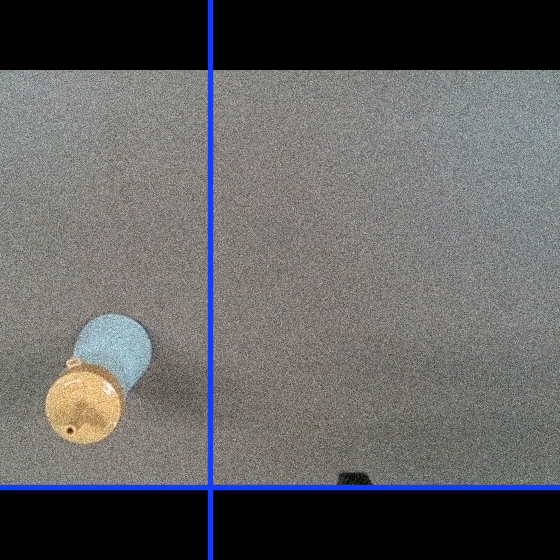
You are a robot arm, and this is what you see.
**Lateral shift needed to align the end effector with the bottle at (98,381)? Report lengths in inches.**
2.4 left

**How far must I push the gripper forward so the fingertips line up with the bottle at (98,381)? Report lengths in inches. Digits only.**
9.6

